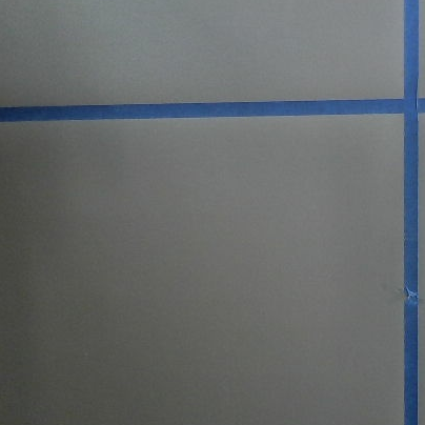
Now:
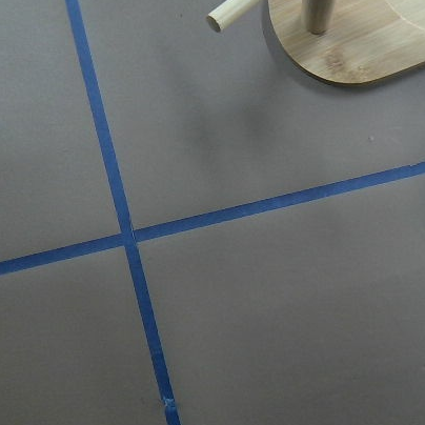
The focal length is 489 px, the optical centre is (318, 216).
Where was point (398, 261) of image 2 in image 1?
out of view
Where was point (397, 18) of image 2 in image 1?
out of view
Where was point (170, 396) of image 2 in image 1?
[415, 289]
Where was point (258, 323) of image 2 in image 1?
out of view
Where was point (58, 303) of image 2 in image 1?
[319, 161]
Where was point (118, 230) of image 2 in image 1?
[401, 95]
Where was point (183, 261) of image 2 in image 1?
out of view
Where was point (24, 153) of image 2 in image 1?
out of view
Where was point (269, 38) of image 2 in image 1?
out of view
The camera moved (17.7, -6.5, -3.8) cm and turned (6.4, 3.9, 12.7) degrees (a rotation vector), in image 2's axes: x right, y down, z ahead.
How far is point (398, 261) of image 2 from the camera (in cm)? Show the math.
In image 1: out of view, so can't triangulate
Estimated depth ≈ 40.2 cm
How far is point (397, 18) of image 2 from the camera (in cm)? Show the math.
In image 1: out of view, so can't triangulate
Estimated depth ≈ 39.5 cm
